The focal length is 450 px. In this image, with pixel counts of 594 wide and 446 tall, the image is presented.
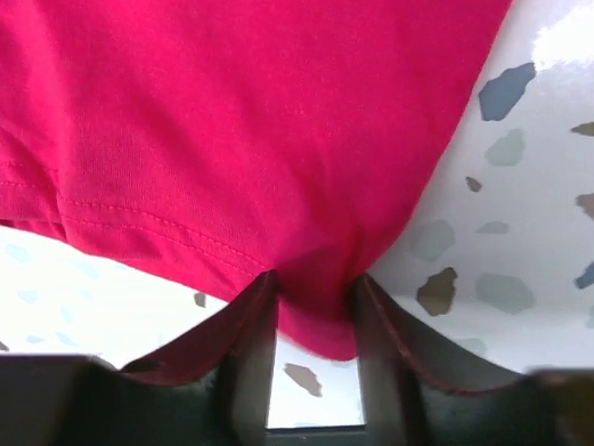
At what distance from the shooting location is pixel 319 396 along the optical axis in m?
0.189

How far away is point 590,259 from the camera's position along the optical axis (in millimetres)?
119

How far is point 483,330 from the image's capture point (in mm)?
143

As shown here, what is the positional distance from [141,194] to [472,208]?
0.343ft

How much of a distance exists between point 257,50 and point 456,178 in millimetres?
63

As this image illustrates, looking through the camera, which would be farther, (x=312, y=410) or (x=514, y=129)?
(x=312, y=410)

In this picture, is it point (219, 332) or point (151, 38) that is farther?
point (151, 38)

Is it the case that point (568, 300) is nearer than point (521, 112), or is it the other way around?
point (521, 112)

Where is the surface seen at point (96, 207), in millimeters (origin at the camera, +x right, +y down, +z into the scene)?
(-70, -6, 159)

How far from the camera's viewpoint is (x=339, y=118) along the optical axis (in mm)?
118

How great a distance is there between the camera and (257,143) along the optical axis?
0.130m

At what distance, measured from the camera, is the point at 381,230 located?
0.132 m

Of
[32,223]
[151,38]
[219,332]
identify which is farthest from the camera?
[32,223]

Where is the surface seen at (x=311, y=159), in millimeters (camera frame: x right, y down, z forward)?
(4, -18, 127)

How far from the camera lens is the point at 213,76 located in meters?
0.125

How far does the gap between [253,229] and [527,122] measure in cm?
8.4

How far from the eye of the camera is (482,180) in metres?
0.118

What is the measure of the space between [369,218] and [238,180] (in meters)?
0.042

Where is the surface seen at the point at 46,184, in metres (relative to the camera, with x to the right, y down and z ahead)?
(-0.090, -0.014, 0.166)

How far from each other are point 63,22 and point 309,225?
9.0 cm

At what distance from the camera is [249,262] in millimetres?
152

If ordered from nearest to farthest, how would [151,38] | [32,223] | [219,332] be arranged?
[219,332] < [151,38] < [32,223]

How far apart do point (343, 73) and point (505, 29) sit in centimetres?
3.8
